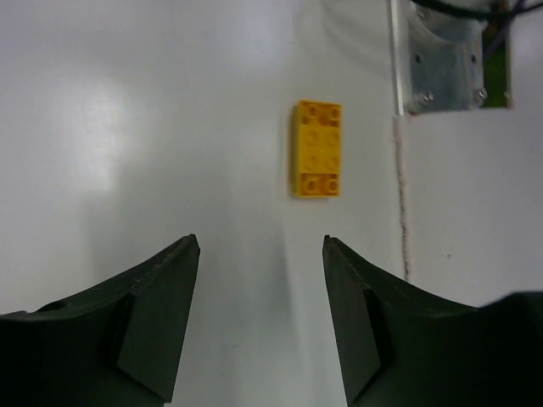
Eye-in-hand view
viewer distance to pixel (200, 186): 211 mm
distance between pixel (39, 190) and pixel (431, 204): 278 mm
pixel (39, 190) depth (from camera): 180 mm
depth reading for pixel (293, 109): 230 mm
measured distance pixel (200, 186) to pixel (384, 241): 152 mm
pixel (443, 288) range from camera: 288 mm
sensor-to-pixel (431, 204) distance: 278 mm
